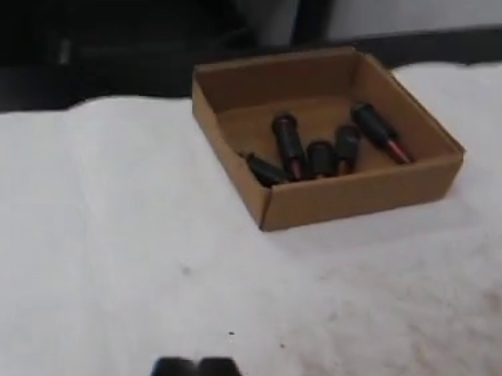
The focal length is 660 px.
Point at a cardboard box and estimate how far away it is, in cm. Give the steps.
Pixel: (239, 94)
Edges: (216, 152), (427, 113)
Size in the image = √((427 - 216)² + (152 - 113)²) = 215 px
Actual size ≈ 16.8 cm
Distance = focal length × actual size / size in the image = 660 × 16.8 / 215 = 51.6 cm
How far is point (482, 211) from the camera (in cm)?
49.1
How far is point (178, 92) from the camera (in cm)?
57.7
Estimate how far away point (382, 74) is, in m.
0.55
